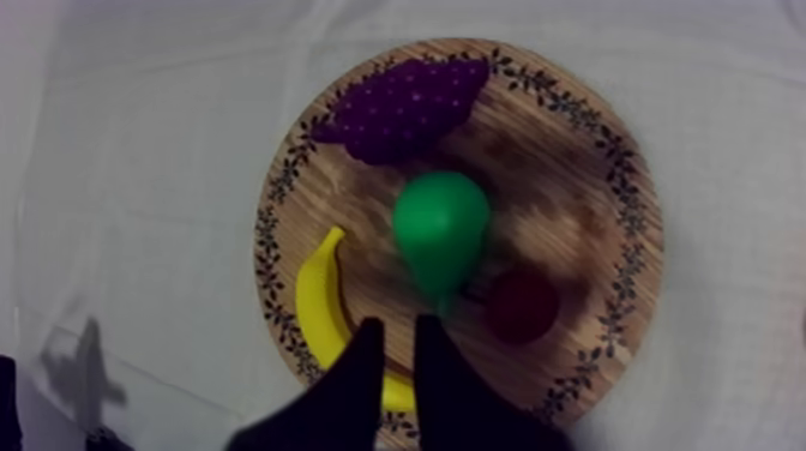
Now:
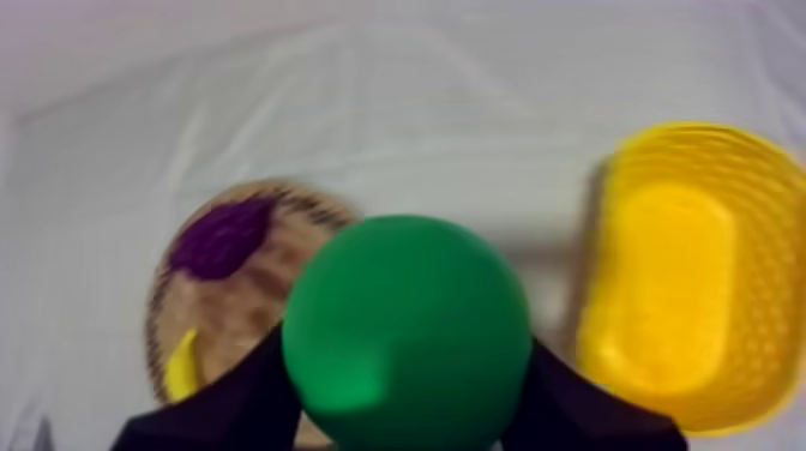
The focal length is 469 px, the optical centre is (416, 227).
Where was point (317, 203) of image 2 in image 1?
[553, 81]
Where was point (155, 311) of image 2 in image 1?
[277, 197]
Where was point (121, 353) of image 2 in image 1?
[215, 250]
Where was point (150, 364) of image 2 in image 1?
[262, 270]
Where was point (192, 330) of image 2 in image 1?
[338, 229]
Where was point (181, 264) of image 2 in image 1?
[344, 137]
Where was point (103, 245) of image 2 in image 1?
[200, 105]
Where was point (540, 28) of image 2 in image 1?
out of view
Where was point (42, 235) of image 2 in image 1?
[110, 92]
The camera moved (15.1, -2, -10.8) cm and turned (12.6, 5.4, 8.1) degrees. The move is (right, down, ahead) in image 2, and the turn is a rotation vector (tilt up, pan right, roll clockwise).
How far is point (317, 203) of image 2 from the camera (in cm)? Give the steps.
Match in image 1: (553, 81)
Lens distortion: too large to triangulate
Depth by eye ≈ 43.9 cm
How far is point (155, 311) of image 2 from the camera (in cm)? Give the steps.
Match in image 1: (277, 197)
Lens distortion: too large to triangulate
Depth by eye ≈ 46.1 cm
